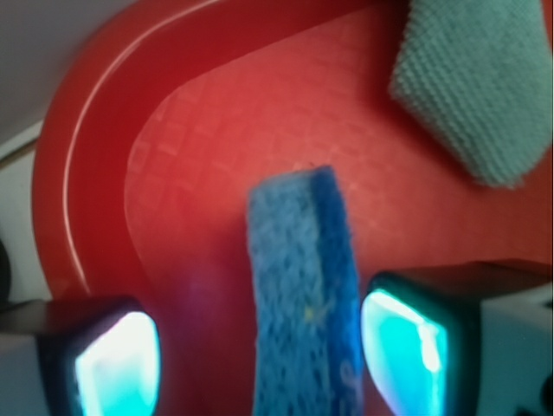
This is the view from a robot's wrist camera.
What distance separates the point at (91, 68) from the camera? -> 7.5 centimetres
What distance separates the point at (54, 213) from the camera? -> 7.4 centimetres
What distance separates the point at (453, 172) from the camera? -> 9.3 centimetres
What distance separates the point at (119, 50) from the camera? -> 7.5 centimetres
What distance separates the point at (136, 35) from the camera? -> 7.5 centimetres
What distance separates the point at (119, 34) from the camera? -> 7.5 centimetres
